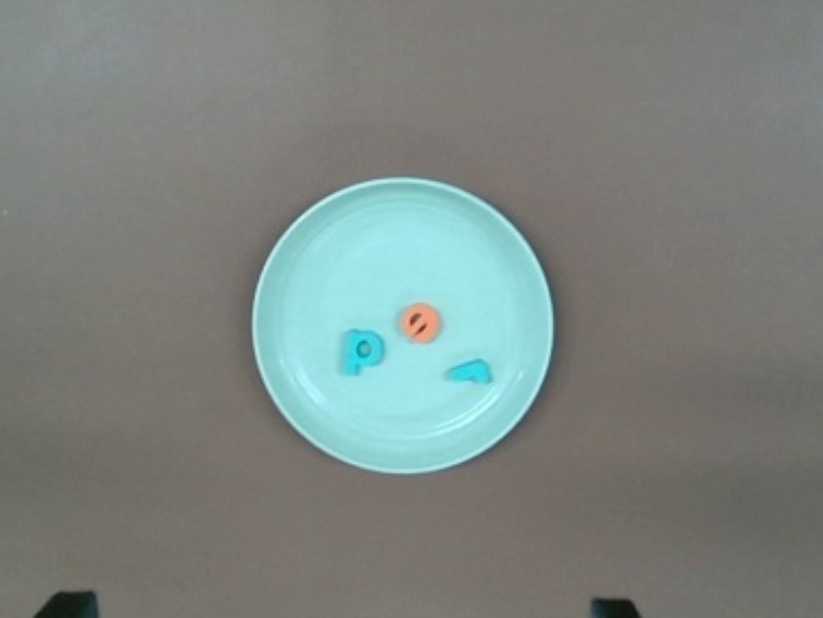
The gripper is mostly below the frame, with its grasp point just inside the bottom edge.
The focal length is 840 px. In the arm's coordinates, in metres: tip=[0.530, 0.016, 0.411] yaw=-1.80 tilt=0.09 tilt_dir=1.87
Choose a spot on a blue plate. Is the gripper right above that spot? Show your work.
Blue plate: at (409, 394)
Going straight down, the gripper lands at: (430, 305)
Offset right in the image ≈ -0.015 m
Offset up in the image ≈ -0.063 m
Image right, in the arm's axes = (cos(yaw), sin(yaw)) = (cos(-1.80), sin(-1.80)) = (-0.227, -0.974)
Image up, in the arm's axes = (-sin(yaw), cos(yaw)) = (0.974, -0.227)
Move = offset right × image right + offset up × image up = -0.015 × (-0.227, -0.974) + (-0.063) × (0.974, -0.227) = (-0.058, 0.029) m
Target = tip + move = (0.530, 0.016) + (-0.058, 0.029) = (0.472, 0.045) m
Length of the move = √((-0.058)² + 0.029²) = 0.065 m
Lined up (within 0.02 m)? 0.065 ≥ 0.02, so no
